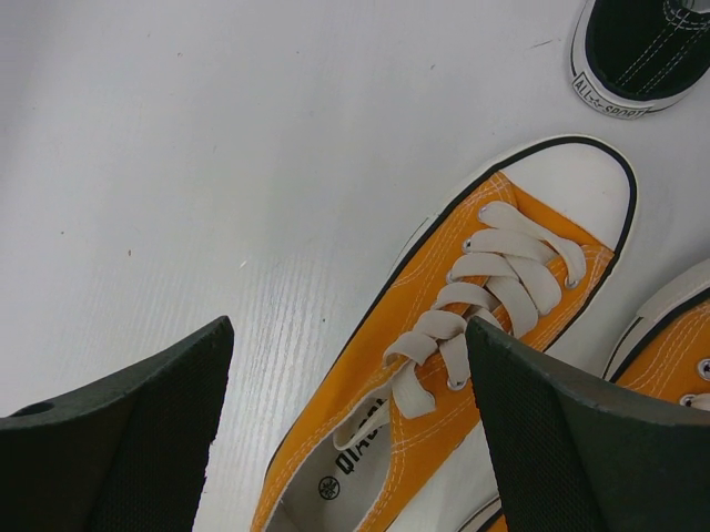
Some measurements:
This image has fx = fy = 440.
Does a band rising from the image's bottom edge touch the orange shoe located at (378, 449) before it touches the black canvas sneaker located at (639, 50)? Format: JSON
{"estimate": "yes"}
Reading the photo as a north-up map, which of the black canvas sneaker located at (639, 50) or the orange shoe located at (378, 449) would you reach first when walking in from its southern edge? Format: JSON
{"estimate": "the orange shoe"}
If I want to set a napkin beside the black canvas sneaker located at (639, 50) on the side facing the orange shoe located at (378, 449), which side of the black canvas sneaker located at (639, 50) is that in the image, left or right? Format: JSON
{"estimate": "left"}
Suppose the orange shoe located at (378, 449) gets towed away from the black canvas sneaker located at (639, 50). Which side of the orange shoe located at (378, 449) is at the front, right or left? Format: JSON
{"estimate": "left"}
